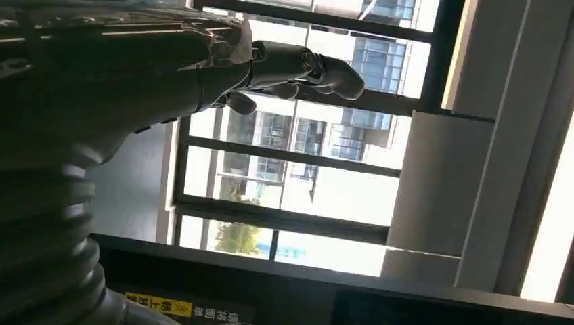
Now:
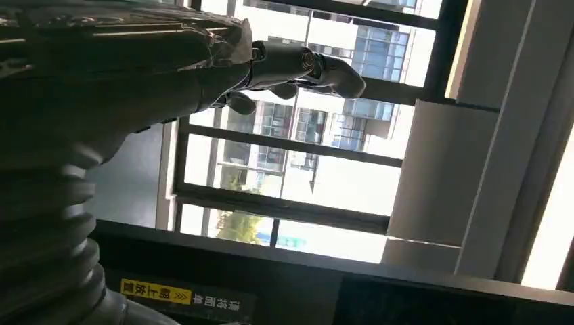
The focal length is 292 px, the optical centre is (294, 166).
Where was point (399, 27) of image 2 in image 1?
[396, 40]
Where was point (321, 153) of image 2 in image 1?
[321, 163]
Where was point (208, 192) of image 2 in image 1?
[207, 203]
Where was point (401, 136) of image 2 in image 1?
[400, 146]
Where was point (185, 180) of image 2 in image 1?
[185, 191]
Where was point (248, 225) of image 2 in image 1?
[248, 236]
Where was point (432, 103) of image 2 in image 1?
[429, 114]
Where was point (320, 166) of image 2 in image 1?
[320, 176]
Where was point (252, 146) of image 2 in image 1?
[251, 157]
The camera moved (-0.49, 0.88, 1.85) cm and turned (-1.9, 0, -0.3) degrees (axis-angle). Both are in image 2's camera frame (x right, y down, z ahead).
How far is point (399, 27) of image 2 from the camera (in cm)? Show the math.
In image 1: (396, 40)
Lens distortion: small
With the camera's turn undone = (396, 40) rotated by (1.9, 0, 0.3) degrees = (398, 29)
Shift in y = 29 - 27 = 2 px, too small to triangulate
Depth: about 190.8 cm
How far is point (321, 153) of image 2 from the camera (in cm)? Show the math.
In image 1: (321, 163)
Lens distortion: small
With the camera's turn undone = (321, 163) rotated by (1.9, 0, 0.3) degrees = (321, 153)
Shift in x = 321 - 321 = 0 px, too small to triangulate
Depth: about 205.9 cm
